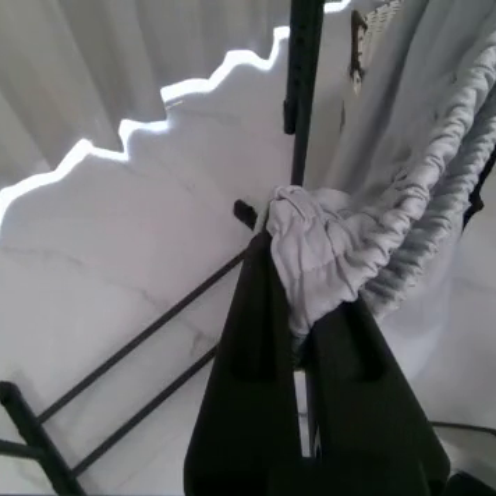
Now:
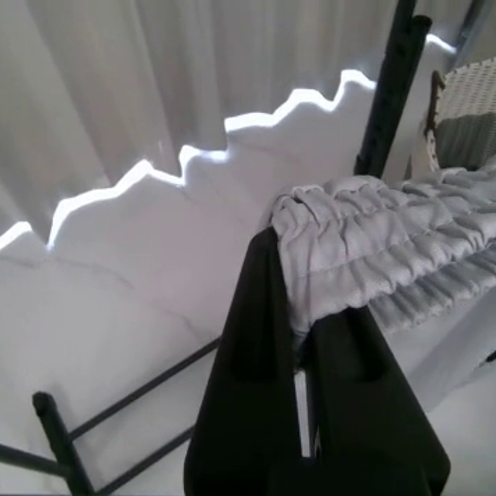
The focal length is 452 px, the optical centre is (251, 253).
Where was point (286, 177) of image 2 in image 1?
[231, 141]
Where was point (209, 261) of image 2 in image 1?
[160, 232]
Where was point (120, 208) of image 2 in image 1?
[64, 190]
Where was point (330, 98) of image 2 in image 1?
[265, 57]
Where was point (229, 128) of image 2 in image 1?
[166, 98]
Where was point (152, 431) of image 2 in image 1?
[121, 404]
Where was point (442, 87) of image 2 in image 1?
[364, 27]
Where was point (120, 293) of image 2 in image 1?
[73, 274]
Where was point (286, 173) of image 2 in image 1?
[228, 137]
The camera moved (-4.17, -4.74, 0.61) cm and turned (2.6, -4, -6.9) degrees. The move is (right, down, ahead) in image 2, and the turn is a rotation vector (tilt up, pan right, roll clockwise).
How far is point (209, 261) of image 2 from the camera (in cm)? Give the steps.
Match in image 1: (160, 232)
Lens distortion: small
Corrected for the turn = (160, 232) rotated by (-2.6, 4, 6.9) degrees = (194, 244)
Shift in y = 244 − 261 = -17 px
Pixels from centre = 244 − 253 = -9 px
Depth = (focal length × move down − pixels from centre × move ahead) ÷ shift = (452 × (-4.74) − (-9) × 0.61) ÷ (-17) = (-2142.48 − (-5.49)) ÷ (-17) = -2136.99 ÷ (-17) = 125.7 cm
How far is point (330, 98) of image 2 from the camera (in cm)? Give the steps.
Match in image 1: (265, 57)
Lens distortion: small
Corrected for the turn = (265, 57) rotated by (-2.6, 4, 6.9) degrees = (318, 85)
Shift in y = 85 − 98 = -13 px
Pixels from centre = 85 − 253 = -168 px
Depth = (focal length × move down − pixels from centre × move ahead) ÷ shift = (452 × (-4.74) − (-168) × 0.61) ÷ (-13) = (-2142.48 − (-102.48)) ÷ (-13) = -2040 ÷ (-13) = 156.9 cm
